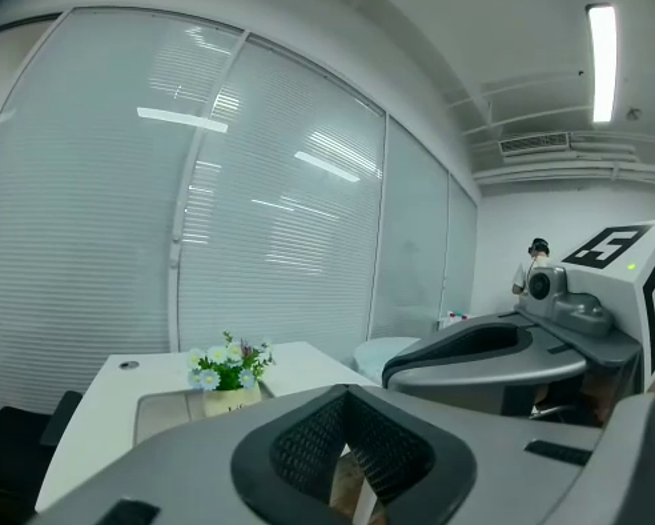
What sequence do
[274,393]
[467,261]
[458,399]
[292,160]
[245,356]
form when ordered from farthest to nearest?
[467,261] > [292,160] > [274,393] > [245,356] > [458,399]

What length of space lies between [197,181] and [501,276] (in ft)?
10.861

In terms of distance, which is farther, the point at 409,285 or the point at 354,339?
the point at 409,285

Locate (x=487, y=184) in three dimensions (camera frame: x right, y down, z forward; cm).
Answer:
(251.1, -131.7, 258.4)

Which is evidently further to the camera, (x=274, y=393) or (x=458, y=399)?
(x=274, y=393)

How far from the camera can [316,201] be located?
1070 millimetres

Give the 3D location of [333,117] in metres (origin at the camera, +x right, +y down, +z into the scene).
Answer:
(0.024, -0.895, 1.122)

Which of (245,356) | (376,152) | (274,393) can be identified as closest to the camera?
(245,356)

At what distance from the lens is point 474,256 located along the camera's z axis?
8.167 feet

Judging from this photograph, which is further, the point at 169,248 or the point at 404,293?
the point at 404,293

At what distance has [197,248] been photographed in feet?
2.524

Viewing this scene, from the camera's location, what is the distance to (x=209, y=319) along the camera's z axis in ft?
2.597

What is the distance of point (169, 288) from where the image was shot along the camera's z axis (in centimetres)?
67.9

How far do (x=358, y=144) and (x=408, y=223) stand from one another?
2.281 feet

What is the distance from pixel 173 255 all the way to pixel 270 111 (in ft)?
2.725

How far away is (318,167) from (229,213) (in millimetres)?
539

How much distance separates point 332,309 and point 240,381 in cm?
84.8

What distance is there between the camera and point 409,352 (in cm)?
11.5

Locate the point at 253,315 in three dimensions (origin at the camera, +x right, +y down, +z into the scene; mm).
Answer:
(-349, 241, 899)

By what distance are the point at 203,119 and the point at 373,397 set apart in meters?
1.120

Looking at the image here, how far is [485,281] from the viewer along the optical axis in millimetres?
2368

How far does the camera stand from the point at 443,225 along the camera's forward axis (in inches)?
74.59

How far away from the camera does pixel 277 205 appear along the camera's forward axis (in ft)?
3.149
